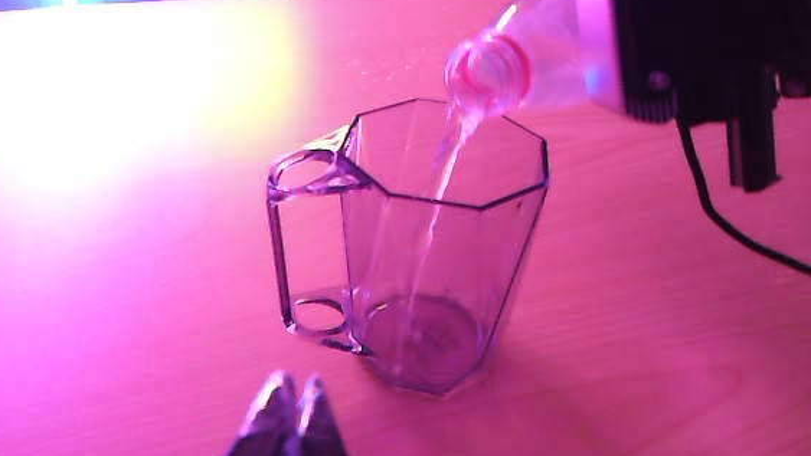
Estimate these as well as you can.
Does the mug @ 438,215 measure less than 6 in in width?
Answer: yes
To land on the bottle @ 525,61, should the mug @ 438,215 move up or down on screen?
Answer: up
